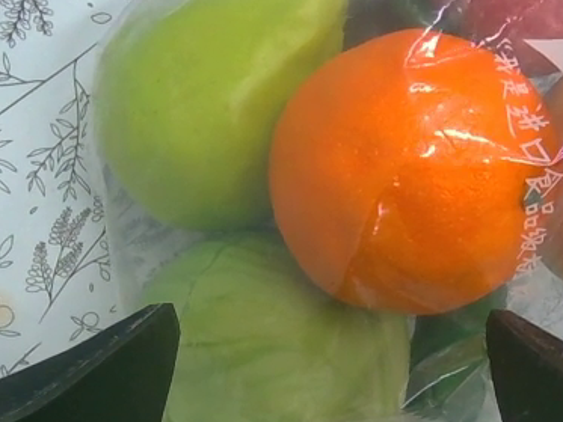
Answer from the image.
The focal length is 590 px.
Project the centers of the orange at column 409, row 142 and the green fruit at column 193, row 86 onto the image's horizontal axis. Which end of the resulting interval, left or right, comes from the orange at column 409, row 142?

right

After rotating the image 180 degrees, does the orange at column 409, row 142 appear to the left of the green fruit at column 193, row 86?

yes

